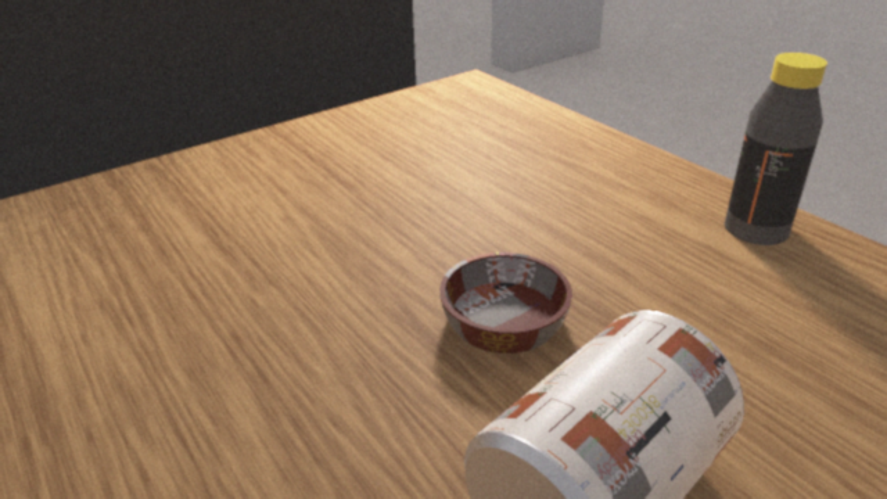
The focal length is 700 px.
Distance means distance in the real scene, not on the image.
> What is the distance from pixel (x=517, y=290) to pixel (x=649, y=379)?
roughly 17.1 cm
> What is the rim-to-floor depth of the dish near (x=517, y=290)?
roughly 1.8 cm
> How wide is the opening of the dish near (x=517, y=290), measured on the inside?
roughly 7.3 cm
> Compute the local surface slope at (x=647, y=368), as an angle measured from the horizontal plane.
roughly 8°
